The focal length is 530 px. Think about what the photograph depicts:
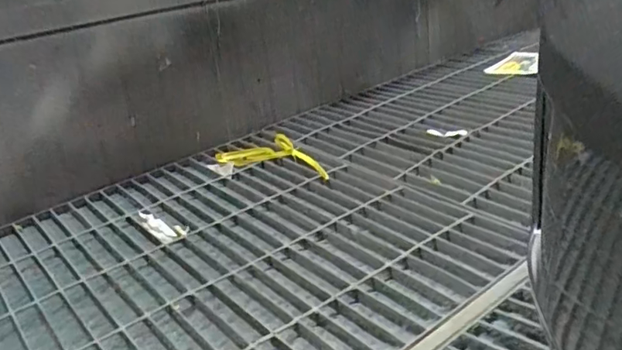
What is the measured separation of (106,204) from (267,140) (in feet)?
1.577

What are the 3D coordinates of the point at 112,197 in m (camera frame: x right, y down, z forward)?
(-0.504, 0.058, 1.314)

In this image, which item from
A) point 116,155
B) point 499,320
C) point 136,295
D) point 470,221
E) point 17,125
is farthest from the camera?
point 116,155

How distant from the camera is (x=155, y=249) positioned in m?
1.086

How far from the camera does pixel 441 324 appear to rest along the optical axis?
825 millimetres

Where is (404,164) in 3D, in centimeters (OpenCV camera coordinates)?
(23.0, -2.6, 132.2)

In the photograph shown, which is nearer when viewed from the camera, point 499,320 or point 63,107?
point 499,320

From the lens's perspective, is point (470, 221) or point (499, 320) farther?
point (470, 221)

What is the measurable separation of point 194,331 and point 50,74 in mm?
731

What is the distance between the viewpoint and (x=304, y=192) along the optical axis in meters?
1.286

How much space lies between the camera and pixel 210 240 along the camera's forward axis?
110.5 cm

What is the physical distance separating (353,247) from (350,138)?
0.573 metres

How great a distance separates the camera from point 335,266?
1.021m

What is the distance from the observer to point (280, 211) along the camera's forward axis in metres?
1.207

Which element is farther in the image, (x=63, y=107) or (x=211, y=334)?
(x=63, y=107)

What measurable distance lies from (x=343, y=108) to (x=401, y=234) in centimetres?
70.7

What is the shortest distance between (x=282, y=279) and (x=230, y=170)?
470 millimetres

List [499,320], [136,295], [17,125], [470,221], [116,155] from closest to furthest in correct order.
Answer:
1. [499,320]
2. [136,295]
3. [470,221]
4. [17,125]
5. [116,155]

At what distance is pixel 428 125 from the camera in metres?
1.523

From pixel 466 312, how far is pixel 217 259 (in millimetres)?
479

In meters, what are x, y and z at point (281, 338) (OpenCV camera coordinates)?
(-0.047, 0.253, 0.826)

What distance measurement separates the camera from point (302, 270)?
3.344ft

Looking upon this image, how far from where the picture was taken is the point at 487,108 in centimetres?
161.6
